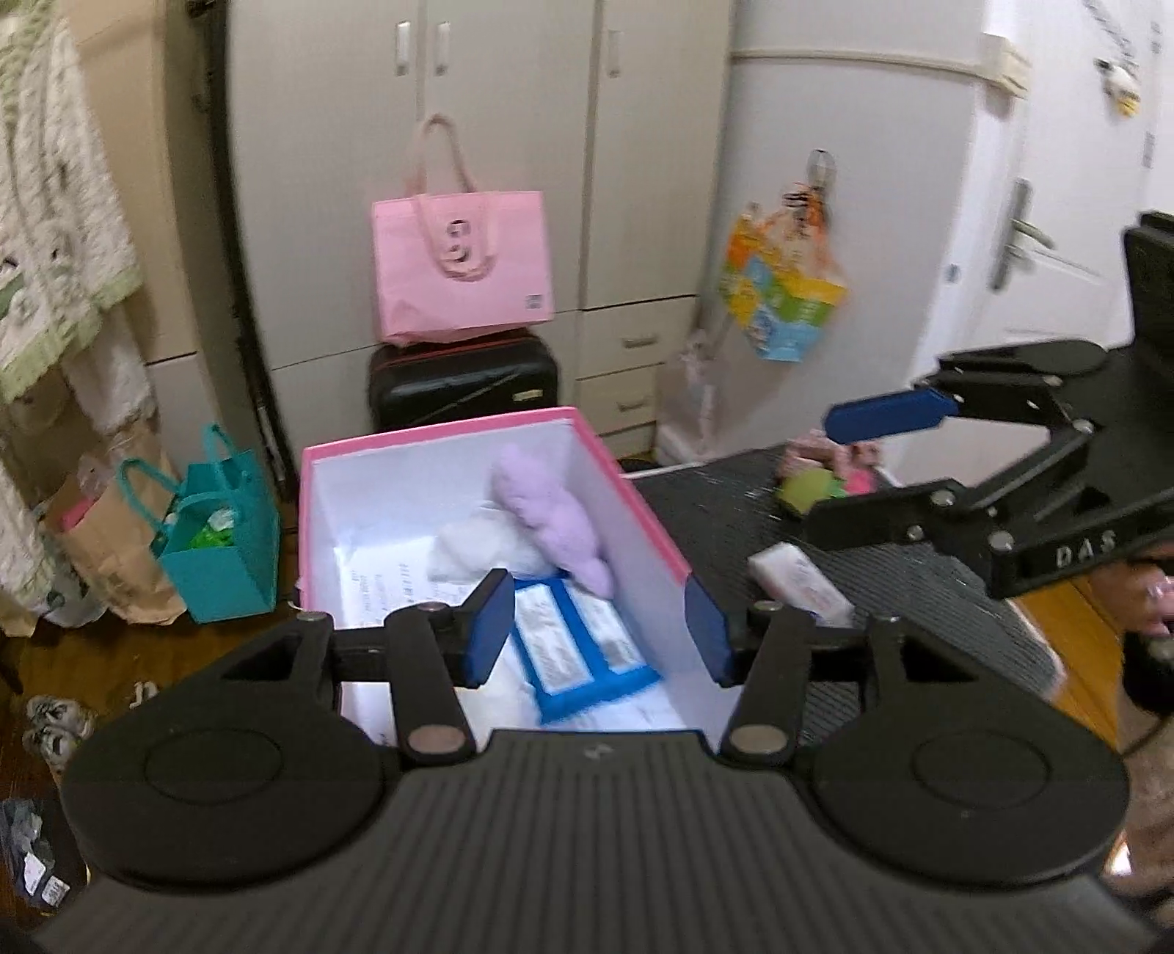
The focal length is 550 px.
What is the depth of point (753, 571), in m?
0.437
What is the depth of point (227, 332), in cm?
107.7
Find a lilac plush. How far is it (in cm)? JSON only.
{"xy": [523, 481], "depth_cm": 37.1}
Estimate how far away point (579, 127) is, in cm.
98.1
